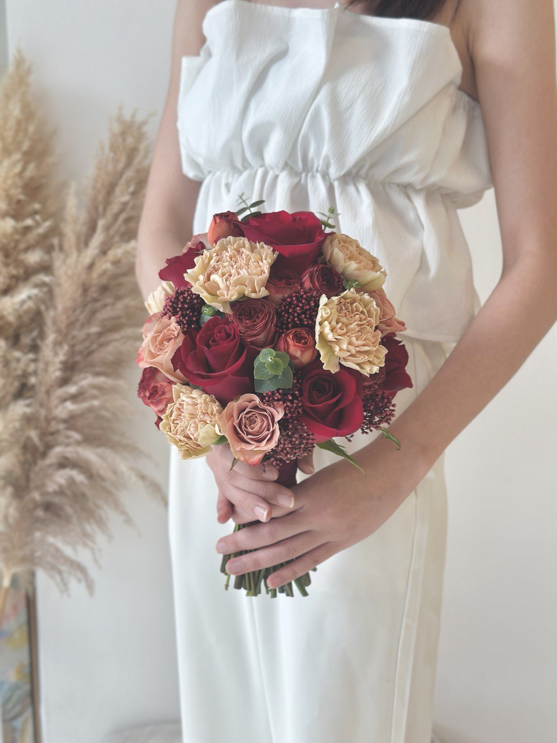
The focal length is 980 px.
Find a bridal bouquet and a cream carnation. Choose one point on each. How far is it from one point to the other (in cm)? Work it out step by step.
Bridal bouquet: at (270, 346), depth: about 81.3 cm
Cream carnation: at (232, 271), depth: about 80.5 cm
Gap across the image: about 6.9 cm
Depth gap = 81.3 - 80.5 = 0.8 cm
Straight-line distance = sqrt(gap across the image^2 + depth gap^2) = sqrt(6.9^2 + 0.8^2) = 6.9 cm
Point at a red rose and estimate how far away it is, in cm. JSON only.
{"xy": [288, 236], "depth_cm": 83.1}
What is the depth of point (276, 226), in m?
0.83
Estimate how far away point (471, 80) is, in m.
1.08
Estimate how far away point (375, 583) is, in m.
1.02
